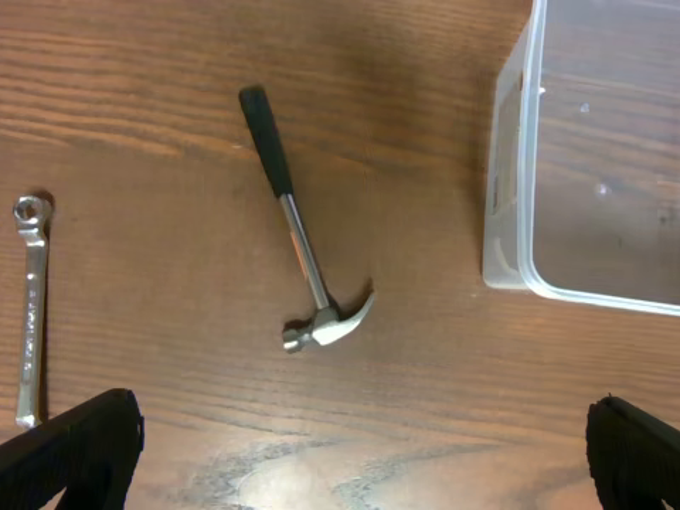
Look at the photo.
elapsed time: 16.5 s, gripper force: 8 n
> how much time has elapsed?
16.5 seconds have elapsed.
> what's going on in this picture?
a small claw hammer and a metal wrench lie on a brown wooden surface next to a clear plastic container, with black gripper fingers at the bottom corners.
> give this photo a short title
tools and a bin on wood
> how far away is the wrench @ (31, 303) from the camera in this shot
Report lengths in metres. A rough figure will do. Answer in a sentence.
The camera sees the wrench @ (31, 303) at a depth of 0.30m.
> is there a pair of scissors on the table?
no, there aren't any scissors in view.
